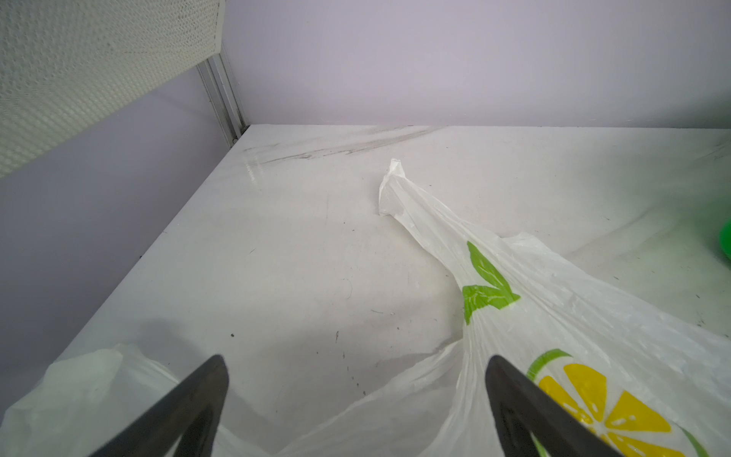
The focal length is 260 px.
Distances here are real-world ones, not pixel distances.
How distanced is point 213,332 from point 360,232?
14.4 cm

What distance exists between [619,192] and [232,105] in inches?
20.39

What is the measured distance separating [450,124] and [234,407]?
1.355 feet

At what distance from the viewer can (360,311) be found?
19.9 centimetres

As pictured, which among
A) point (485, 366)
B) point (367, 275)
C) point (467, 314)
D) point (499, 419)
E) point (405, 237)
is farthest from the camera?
point (405, 237)

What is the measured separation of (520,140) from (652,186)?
0.137 meters

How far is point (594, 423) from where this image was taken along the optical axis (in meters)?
0.142

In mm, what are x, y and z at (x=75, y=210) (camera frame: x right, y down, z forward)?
(-254, -13, 230)

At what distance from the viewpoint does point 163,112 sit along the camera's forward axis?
31.5cm

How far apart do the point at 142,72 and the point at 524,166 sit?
0.359 meters

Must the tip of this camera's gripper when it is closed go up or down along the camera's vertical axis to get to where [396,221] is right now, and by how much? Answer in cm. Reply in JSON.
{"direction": "up", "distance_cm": 5.4}

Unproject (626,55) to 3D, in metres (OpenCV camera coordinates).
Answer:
(0.335, -0.198, 0.322)

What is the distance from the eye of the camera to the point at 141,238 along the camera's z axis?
0.284 meters

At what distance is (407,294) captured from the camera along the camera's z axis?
20.5cm

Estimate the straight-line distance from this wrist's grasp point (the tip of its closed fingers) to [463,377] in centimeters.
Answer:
10.5

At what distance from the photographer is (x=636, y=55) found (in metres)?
0.321

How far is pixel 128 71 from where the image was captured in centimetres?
14.0

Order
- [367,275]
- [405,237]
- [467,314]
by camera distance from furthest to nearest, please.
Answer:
[405,237]
[367,275]
[467,314]

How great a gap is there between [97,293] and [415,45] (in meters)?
0.440

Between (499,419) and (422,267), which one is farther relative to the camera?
(422,267)

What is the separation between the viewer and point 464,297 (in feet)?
0.653

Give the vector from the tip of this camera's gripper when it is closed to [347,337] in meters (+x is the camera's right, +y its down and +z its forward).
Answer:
(-0.008, 0.025, 0.093)

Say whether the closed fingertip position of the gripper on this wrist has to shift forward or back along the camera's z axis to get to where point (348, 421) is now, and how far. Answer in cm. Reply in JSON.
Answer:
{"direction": "forward", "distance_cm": 5.9}

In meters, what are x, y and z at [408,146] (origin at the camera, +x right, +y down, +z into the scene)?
(0.068, -0.100, 0.353)

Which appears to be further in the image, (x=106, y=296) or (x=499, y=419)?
(x=106, y=296)

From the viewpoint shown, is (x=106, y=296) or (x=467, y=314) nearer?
(x=467, y=314)

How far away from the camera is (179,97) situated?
33.7 centimetres
